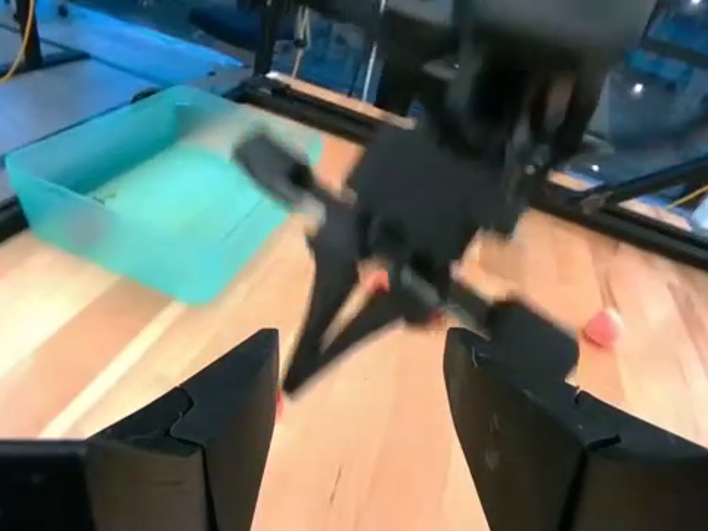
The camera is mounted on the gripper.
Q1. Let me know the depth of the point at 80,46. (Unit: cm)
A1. 296.3

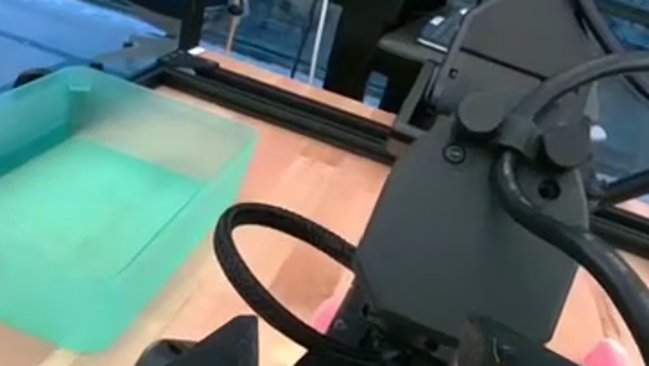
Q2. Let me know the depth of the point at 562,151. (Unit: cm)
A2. 16.6

